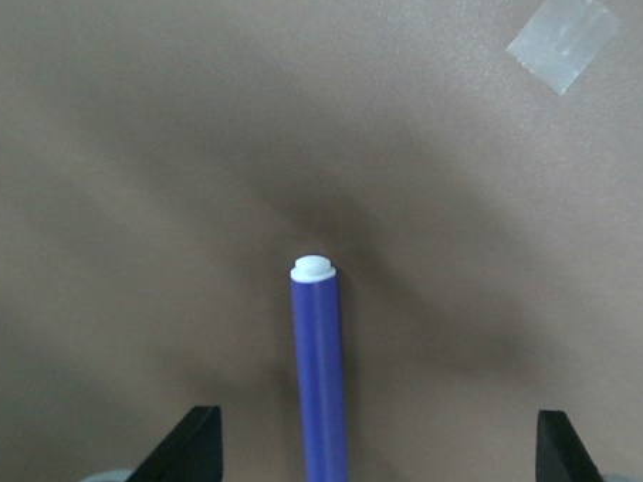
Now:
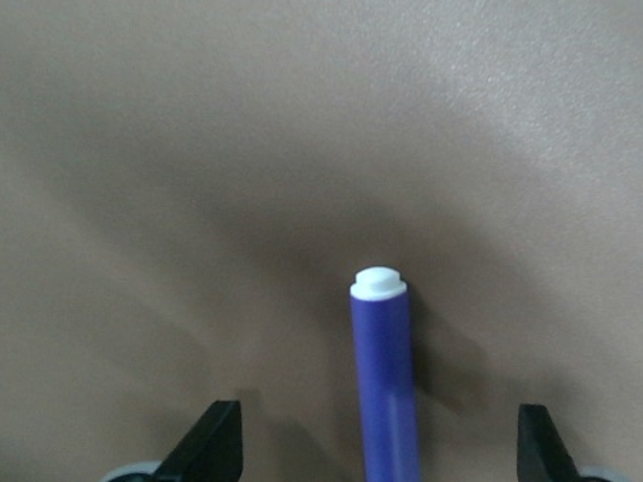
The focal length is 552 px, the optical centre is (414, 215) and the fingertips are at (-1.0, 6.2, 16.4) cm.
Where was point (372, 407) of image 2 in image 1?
[306, 381]
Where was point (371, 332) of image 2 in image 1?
[306, 310]
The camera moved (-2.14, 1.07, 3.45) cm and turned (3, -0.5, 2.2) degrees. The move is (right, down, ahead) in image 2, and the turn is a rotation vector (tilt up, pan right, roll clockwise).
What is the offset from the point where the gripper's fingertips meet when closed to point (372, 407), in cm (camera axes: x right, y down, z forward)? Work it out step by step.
In image 1: (306, 381)
Lens distortion: small
With the camera's turn undone = (306, 381) rotated by (-3, 0.5, -2.2) degrees = (316, 417)
Shift in x = 316 - 372 = -56 px
Pixels from centre = 316 - 414 = -98 px
Depth = (focal length * move right - pixels from centre * move ahead) / shift = (552 * (-2.14) - (-98) * 3.45) / (-56) = (-1181.28 - (-338.1)) / (-56) = -843.18 / (-56) = 15.1 cm
Right of the camera = (x - centre x) * depth / focal length = (372 - 414) * 15.1 / 552 = -1.1 cm
Down from the camera = (y - centre y) * depth / focal length = (407 - 215) * 15.1 / 552 = 5.3 cm
From the fingertips = (right, down, depth) - fingertips = (-1.1, 5.3, 15.1) - (-1.0, 6.2, 16.4) = (-0.1, -0.9, -1.3) cm
Between the fingers? maybe
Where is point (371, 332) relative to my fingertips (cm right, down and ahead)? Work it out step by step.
In image 1: (306, 310)
Lens distortion: small
With the camera's turn undone = (306, 310) rotated by (-3, 0.5, -2.2) degrees = (314, 344)
Shift in x = 314 - 371 = -57 px
Pixels from centre = 314 - 414 = -100 px
Depth = (focal length * move right - pixels from centre * move ahead) / shift = (552 * (-2.14) - (-100) * 3.45) / (-57) = (-1181.28 - (-345)) / (-57) = -836.28 / (-57) = 14.7 cm
Right of the camera = (x - centre x) * depth / focal length = (371 - 414) * 14.7 / 552 = -1.1 cm
Down from the camera = (y - centre y) * depth / focal length = (332 - 215) * 14.7 / 552 = 3.1 cm
From the fingertips = (right, down, depth) - fingertips = (-1.1, 3.1, 14.7) - (-1.0, 6.2, 16.4) = (-0.1, -3.1, -1.7) cm
Between the fingers? no
